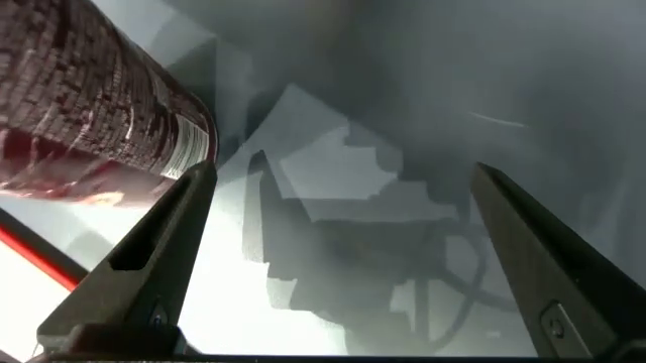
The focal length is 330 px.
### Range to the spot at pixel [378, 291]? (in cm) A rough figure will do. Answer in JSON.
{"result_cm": 18}

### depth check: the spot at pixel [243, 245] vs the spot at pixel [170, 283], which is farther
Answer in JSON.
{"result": "spot at pixel [243, 245]"}

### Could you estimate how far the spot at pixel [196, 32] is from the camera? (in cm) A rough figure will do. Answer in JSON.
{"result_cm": 21}

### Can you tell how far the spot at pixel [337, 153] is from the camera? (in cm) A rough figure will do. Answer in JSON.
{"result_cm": 20}

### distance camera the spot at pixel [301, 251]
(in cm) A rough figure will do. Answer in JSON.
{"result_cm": 19}

